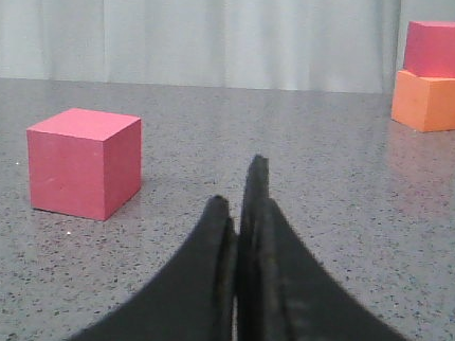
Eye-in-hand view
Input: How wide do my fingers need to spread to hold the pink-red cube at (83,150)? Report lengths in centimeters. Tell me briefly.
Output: Edge to edge, the pink-red cube at (83,150) spans 8.2 cm.
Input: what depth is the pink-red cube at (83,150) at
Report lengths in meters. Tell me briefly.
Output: The pink-red cube at (83,150) has a depth from the camera of 0.358 m.
